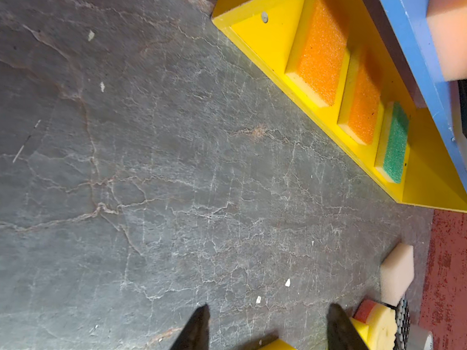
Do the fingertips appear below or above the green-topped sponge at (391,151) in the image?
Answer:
below
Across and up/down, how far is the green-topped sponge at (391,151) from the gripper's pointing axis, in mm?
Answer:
right 206 mm, down 114 mm
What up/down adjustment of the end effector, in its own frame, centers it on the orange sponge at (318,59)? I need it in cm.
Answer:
up 3.8 cm
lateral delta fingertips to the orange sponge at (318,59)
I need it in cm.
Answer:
right 5.7 cm
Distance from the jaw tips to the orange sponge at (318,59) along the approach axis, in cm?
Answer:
about 25.6 cm
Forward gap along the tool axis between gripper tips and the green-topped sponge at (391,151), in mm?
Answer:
about 358 mm
